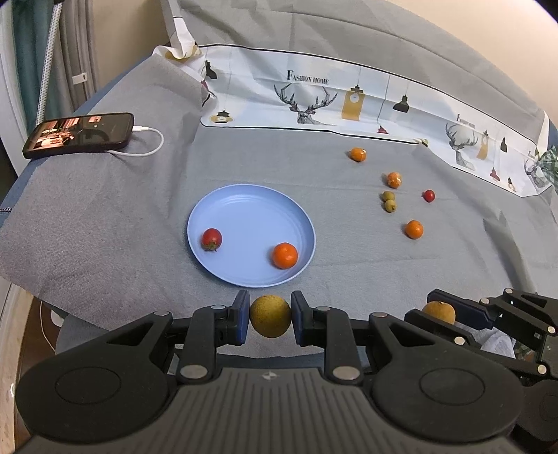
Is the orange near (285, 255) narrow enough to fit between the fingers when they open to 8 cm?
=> yep
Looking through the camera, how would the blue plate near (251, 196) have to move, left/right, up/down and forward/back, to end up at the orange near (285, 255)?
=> 5.5 cm to the right, 9.7 cm down, 8.3 cm back
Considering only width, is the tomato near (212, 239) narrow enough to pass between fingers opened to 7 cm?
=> yep
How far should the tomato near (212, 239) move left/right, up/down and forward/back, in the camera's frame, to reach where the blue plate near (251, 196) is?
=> 5.1 cm to the right, 7.4 cm up, 8.6 cm forward
